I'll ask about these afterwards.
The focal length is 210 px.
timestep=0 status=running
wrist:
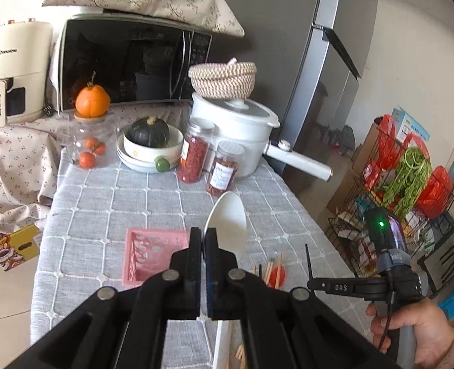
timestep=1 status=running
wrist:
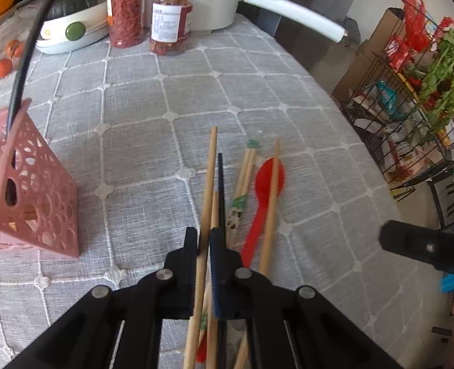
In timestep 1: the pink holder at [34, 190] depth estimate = 0.076 metres
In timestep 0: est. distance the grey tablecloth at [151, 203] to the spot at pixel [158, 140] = 0.149 metres
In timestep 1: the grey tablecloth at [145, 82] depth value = 0.214 metres
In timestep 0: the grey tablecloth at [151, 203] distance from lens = 0.395 metres
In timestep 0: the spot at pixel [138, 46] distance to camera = 0.413 metres
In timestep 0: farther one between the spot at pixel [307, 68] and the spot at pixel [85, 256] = the spot at pixel [307, 68]
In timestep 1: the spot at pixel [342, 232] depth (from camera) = 0.188 metres
